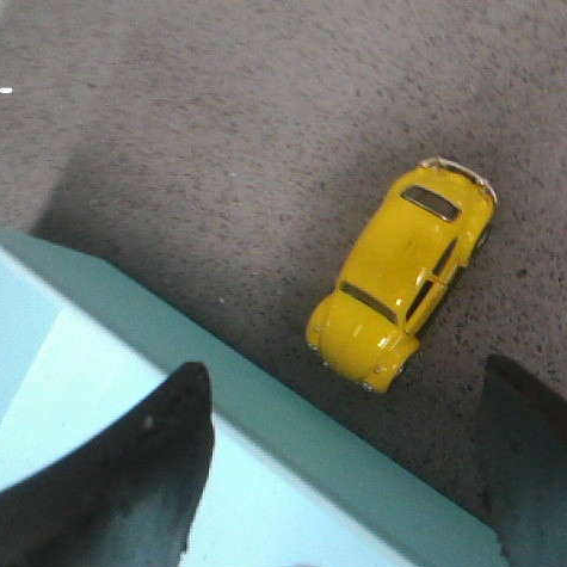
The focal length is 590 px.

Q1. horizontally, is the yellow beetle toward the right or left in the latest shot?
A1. right

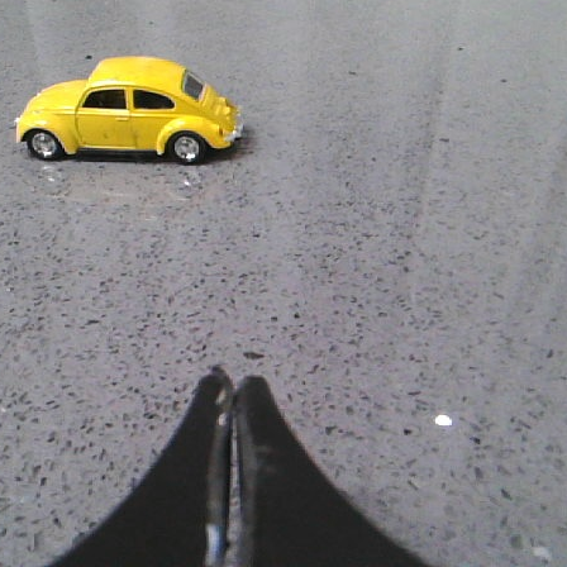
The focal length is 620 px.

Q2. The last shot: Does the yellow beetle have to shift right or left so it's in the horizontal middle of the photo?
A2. right

